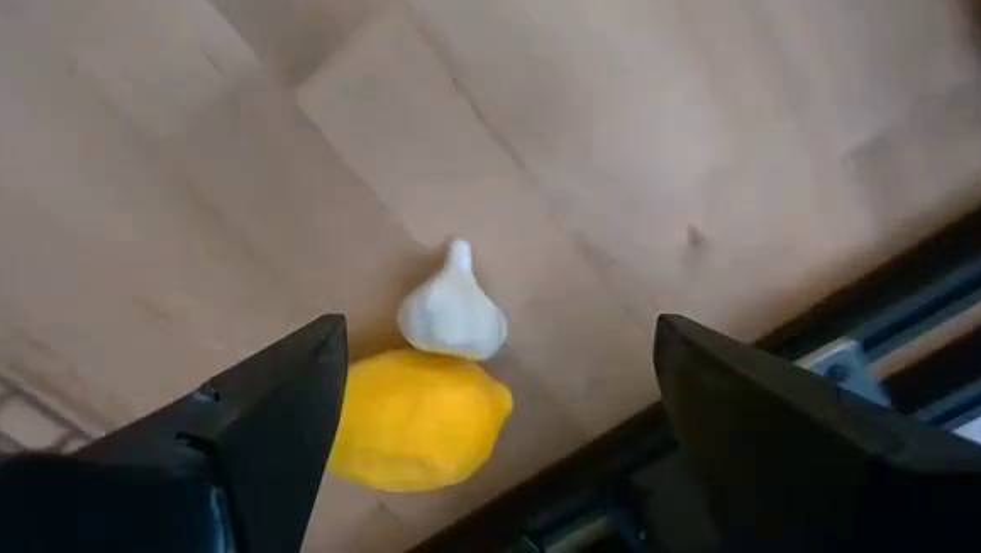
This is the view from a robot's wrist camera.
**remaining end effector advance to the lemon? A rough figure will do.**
about 2 in

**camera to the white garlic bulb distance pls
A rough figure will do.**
about 7 in

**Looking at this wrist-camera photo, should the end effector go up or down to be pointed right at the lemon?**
down

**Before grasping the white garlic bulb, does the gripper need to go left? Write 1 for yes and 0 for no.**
1

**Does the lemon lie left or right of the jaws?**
left

